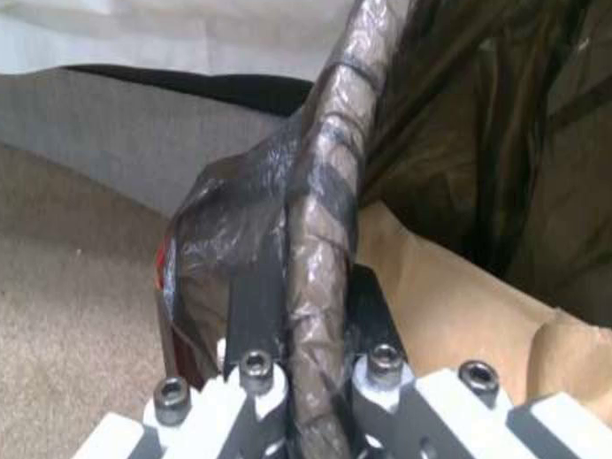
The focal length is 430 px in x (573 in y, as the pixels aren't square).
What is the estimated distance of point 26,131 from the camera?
1.484ft

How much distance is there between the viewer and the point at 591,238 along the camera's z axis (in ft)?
0.840

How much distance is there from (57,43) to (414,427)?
26.3 centimetres

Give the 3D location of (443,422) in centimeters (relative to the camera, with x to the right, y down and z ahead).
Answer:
(2.5, 2.7, 8.1)

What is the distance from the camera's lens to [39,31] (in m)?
0.242

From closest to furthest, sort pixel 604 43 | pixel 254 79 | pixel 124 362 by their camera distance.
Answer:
pixel 604 43 < pixel 254 79 < pixel 124 362

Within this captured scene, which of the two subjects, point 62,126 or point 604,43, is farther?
point 62,126

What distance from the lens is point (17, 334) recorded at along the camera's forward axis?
39.4 centimetres

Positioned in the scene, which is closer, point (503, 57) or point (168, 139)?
point (503, 57)

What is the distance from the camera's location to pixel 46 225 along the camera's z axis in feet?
1.483

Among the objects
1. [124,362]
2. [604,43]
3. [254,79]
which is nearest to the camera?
[604,43]

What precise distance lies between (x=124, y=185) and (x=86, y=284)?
0.301 ft

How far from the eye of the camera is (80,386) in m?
0.395

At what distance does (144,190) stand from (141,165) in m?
0.033

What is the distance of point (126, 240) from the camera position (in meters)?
0.470

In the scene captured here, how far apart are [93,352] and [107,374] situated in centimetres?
2.3

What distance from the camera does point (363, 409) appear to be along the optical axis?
100mm

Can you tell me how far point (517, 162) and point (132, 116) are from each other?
31.3cm

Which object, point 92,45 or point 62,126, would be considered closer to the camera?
point 92,45

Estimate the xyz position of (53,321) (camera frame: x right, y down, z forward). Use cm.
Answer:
(-25.8, 7.0, 41.0)

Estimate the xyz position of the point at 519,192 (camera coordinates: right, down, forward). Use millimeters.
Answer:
(120, -15, 257)

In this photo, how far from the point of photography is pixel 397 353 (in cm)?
10.5

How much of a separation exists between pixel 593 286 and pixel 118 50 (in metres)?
0.303
